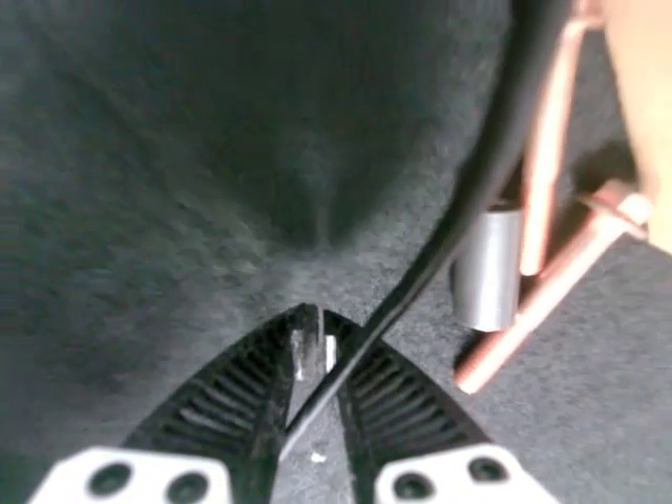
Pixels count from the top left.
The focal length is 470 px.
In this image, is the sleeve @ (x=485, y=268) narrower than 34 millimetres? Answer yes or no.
Yes.
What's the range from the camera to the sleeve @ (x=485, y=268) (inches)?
4.9 inches from the camera.
